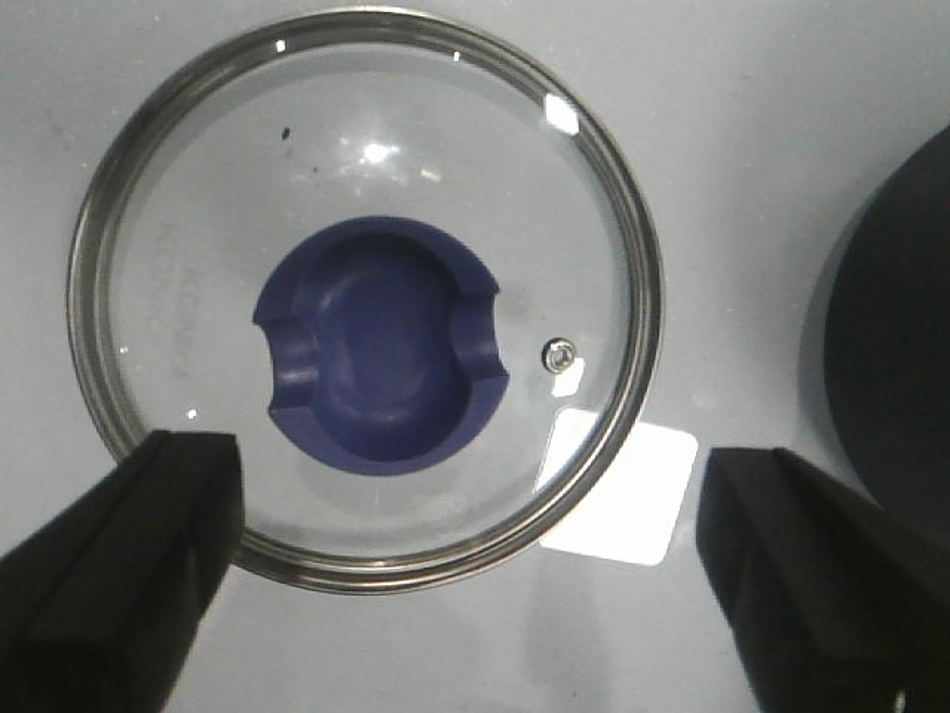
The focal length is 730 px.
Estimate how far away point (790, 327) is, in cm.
23.5
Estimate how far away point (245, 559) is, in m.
0.223
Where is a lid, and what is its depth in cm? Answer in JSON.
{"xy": [364, 248], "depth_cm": 16.3}
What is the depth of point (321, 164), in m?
0.209
